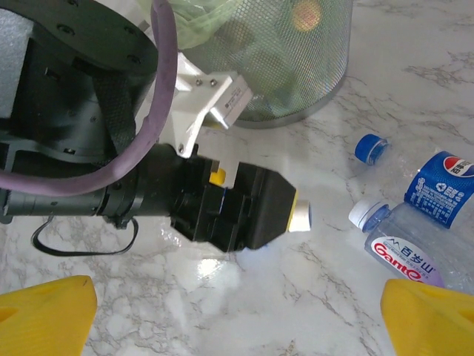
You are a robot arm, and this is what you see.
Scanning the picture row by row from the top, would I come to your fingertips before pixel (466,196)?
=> No.
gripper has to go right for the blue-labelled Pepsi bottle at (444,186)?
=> Yes
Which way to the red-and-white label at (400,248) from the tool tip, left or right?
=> Easy: right.
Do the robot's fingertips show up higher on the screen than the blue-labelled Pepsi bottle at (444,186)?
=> No.
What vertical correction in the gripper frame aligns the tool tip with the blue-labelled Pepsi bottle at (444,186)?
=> In gripper coordinates, the vertical correction needed to align with the blue-labelled Pepsi bottle at (444,186) is 3.0 cm down.
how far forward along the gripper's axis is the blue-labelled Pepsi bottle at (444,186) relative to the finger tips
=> The blue-labelled Pepsi bottle at (444,186) is 14.3 cm ahead.
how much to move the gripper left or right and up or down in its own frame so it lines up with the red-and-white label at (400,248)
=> The in-plane displacement from the gripper axis to the red-and-white label at (400,248) amounts to 12.6 cm right and 7.1 cm down.
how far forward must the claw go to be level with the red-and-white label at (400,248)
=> Roughly 11.5 cm ahead of the tips.
